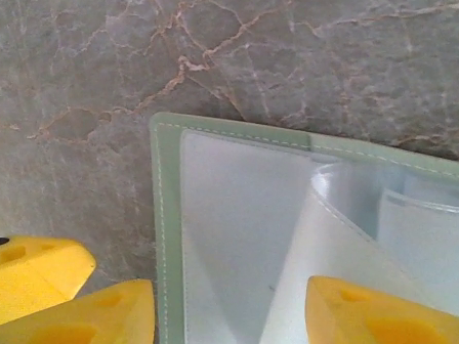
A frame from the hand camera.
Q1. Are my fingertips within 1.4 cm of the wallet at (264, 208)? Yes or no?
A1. no

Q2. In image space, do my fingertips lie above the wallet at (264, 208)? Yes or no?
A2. no

